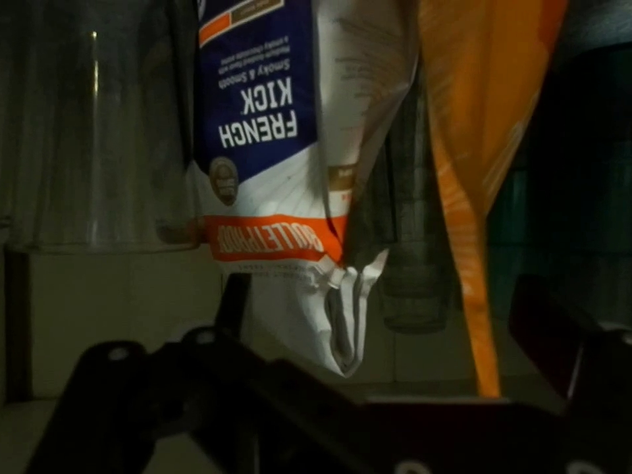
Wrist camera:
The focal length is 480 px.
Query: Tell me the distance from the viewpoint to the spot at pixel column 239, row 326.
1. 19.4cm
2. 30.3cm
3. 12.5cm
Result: 3
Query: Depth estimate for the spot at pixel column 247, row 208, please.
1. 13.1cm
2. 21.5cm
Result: 2
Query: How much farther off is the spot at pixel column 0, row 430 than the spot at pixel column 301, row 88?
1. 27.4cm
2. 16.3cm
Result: 2
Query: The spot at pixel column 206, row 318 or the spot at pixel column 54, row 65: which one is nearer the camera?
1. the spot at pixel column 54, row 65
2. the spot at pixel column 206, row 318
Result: 1
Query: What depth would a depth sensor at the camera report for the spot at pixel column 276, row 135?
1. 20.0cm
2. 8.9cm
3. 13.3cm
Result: 1
